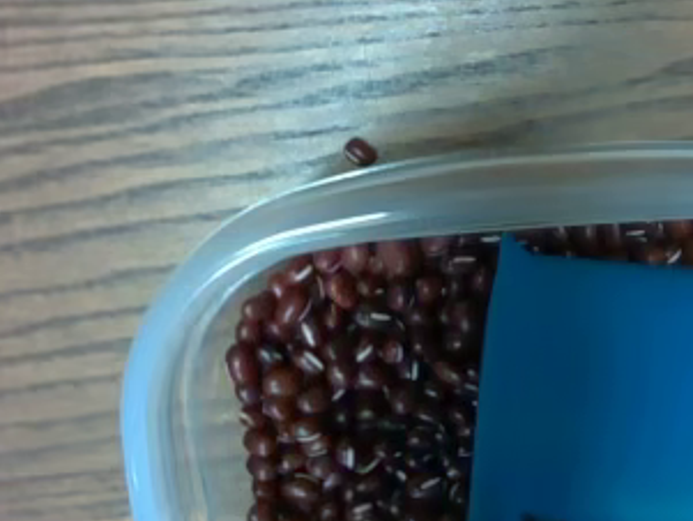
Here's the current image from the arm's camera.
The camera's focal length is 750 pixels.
> At what distance from the camera does the point at (x=189, y=395) appear, in mm? Just the number.
139
> Which is nearer to the camera, would you say: the point at (x=371, y=206) or the point at (x=134, y=12)?
point at (x=371, y=206)
> What is the depth value of the point at (x=19, y=171), in mm? Just the number.
203
> Q: distance between the point at (x=371, y=206) and the point at (x=189, y=395), in mm? Just the number.
49
> Give the depth of the point at (x=295, y=77) relative to the camera. Use mm. Just the number.
189
> What's the length of the vector from the point at (x=19, y=171) to the point at (x=134, y=12), in mm? Just the number.
50
> Say the depth of the point at (x=475, y=132). Use mm. Just the number.
185
